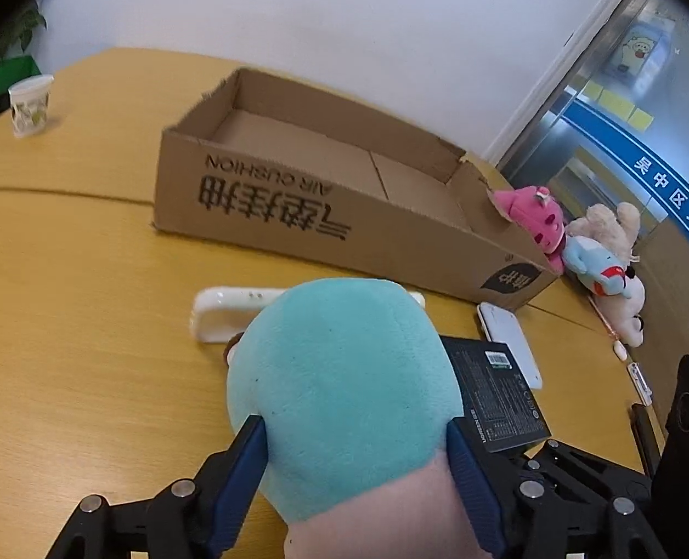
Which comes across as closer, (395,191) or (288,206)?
(288,206)

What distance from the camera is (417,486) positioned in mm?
87

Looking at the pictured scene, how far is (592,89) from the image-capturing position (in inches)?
31.75

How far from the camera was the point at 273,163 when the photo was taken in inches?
9.01

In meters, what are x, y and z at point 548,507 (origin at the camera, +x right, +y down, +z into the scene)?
(0.047, 0.050, 0.053)

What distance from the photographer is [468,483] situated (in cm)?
7.8

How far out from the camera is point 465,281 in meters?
0.35

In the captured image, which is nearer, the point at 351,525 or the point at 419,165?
the point at 351,525

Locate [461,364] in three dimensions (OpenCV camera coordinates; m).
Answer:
(0.088, 0.062, 0.236)

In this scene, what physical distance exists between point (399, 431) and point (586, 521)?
6.4 cm

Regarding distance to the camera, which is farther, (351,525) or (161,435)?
(161,435)

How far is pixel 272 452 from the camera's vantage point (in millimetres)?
102

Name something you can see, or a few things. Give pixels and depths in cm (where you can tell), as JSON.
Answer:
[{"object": "cardboard box", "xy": [333, 210], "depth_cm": 26.6}, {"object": "desk", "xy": [53, 336]}, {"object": "plush toy", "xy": [344, 391], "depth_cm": 10.2}]

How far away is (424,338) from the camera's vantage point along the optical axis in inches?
4.55

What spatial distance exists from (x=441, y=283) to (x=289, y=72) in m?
0.85

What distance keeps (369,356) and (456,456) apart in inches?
1.69

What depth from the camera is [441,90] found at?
0.94 metres

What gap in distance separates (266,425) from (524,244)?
441 millimetres
